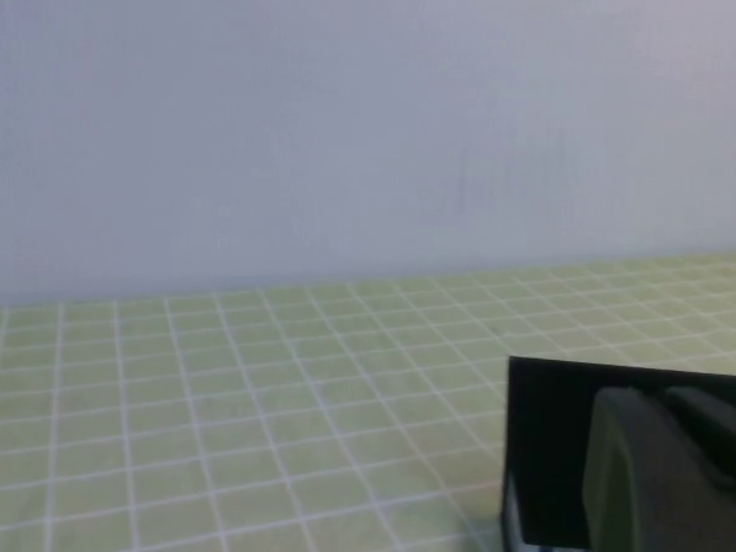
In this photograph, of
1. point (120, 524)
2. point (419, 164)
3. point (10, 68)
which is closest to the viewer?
point (120, 524)

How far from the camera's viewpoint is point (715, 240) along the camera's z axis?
0.974m

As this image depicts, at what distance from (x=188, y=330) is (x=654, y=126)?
0.569 meters

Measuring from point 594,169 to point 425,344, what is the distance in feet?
1.054

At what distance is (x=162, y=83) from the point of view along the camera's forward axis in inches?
27.29

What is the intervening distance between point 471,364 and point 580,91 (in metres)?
0.344

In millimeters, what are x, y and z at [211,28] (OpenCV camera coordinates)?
(-143, -225, 685)

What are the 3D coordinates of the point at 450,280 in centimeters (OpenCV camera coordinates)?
(9.7, 0.5, 87.1)

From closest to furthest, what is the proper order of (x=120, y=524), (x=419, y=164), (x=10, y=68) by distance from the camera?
(x=120, y=524)
(x=10, y=68)
(x=419, y=164)

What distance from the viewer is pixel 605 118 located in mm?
843

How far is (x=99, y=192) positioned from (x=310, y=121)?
216 mm

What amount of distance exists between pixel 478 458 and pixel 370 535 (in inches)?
4.53

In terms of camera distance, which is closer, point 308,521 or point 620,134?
point 308,521

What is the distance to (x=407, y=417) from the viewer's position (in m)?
0.584

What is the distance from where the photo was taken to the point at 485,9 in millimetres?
750

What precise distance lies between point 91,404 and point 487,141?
482 millimetres

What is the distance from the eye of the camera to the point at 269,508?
0.475 meters

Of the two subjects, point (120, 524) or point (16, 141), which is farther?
point (16, 141)

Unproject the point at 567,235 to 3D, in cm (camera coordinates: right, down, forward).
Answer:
(24.0, -4.8, 90.1)

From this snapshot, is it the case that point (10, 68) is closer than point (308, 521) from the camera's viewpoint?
No

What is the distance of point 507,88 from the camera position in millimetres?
792

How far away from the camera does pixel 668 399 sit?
103mm

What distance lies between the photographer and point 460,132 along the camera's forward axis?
0.799 m
